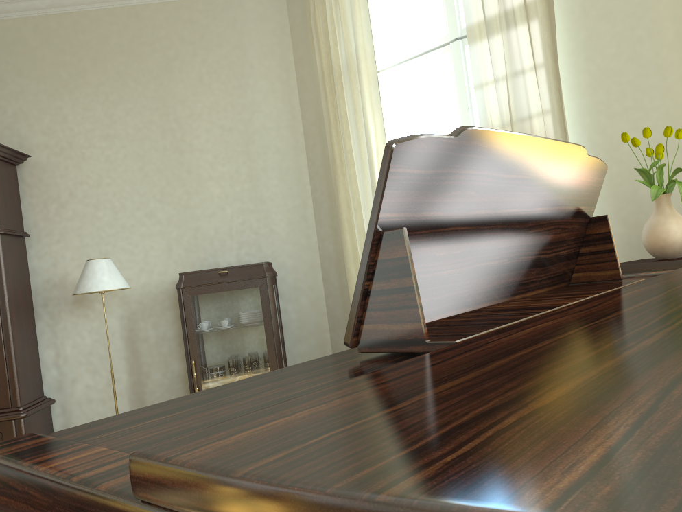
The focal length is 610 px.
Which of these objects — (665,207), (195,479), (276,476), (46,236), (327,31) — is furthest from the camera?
(46,236)

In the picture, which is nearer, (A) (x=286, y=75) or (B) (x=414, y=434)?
(B) (x=414, y=434)

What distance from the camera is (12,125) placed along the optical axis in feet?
15.2

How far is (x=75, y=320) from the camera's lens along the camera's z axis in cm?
463

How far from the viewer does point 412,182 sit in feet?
2.47

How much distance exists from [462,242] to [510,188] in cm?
13

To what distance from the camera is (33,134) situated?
465cm

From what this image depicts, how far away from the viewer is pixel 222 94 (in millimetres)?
4721

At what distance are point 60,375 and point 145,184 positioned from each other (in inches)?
62.3

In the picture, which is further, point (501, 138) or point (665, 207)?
point (665, 207)

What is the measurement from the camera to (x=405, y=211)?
76cm

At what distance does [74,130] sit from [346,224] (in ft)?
7.36

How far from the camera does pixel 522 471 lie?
227 millimetres

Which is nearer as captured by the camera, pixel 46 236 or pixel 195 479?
pixel 195 479

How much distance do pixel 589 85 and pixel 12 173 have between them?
3909 millimetres

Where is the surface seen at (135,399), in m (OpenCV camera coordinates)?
(-1.56, 1.09, 4.63)

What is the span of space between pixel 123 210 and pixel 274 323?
1.55m

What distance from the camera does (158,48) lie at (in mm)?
4707

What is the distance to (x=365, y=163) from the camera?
408cm

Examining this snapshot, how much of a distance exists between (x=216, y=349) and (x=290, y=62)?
89.5 inches

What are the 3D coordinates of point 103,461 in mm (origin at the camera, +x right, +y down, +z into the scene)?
(-163, 141, 418)

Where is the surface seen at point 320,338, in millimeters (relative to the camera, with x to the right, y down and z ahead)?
(-156, 634, 4701)

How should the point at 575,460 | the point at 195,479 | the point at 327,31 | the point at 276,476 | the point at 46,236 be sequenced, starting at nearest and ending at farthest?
the point at 575,460 < the point at 276,476 < the point at 195,479 < the point at 327,31 < the point at 46,236
